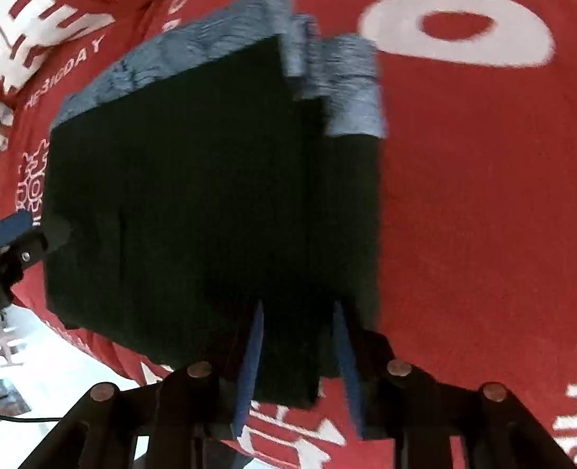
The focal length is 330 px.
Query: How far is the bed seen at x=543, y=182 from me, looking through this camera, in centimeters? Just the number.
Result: 12.5
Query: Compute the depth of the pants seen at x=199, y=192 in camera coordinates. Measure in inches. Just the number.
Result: 5.5
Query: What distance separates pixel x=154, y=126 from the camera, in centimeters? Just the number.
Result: 15.5
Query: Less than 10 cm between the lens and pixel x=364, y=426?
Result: yes
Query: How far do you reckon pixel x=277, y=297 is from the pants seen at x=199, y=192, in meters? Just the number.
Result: 0.057
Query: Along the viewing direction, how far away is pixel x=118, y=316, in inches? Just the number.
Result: 6.8
